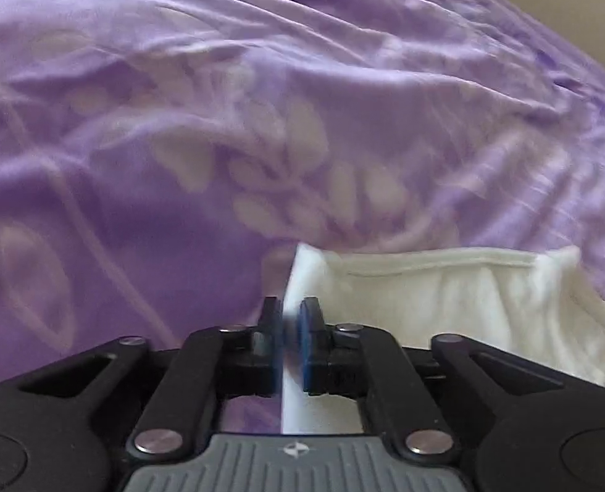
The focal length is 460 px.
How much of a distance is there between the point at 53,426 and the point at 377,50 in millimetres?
357

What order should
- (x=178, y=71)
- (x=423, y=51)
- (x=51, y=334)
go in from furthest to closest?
(x=423, y=51)
(x=178, y=71)
(x=51, y=334)

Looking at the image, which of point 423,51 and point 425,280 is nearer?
point 425,280

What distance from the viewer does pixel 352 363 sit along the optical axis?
0.333ft

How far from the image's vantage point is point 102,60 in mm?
177

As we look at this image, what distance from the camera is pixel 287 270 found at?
20.6 cm

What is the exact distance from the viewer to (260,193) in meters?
0.204

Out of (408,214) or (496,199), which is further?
(496,199)

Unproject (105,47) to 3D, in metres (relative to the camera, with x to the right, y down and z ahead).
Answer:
(-0.090, -0.088, 0.181)

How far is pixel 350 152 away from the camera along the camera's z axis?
24.3 centimetres

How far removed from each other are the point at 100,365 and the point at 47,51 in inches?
5.95

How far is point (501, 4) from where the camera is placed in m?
0.703

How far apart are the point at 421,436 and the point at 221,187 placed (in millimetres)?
149

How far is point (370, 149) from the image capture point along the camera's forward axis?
0.253 metres

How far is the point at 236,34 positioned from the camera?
0.234 m

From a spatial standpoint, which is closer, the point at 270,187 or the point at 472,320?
the point at 270,187

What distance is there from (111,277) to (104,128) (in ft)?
0.199

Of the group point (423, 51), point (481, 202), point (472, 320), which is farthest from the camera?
point (423, 51)

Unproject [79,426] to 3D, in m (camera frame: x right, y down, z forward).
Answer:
(-0.034, 0.029, 0.062)

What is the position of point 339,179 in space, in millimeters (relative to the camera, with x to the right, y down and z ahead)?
(19, -34, 233)

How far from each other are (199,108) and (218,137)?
0.016 m

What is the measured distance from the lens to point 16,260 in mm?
134

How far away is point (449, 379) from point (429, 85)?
0.906 feet
